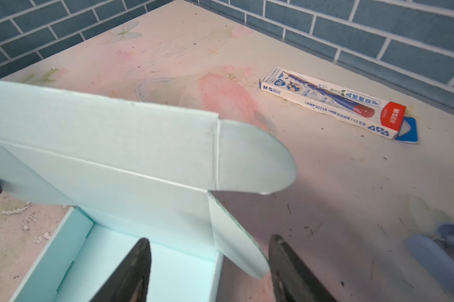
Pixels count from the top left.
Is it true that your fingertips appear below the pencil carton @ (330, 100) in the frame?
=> Yes.
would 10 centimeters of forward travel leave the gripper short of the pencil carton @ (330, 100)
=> yes
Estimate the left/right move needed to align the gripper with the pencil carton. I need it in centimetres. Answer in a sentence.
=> Measured left/right from the fingertips, the pencil carton sits 17.9 centimeters right.
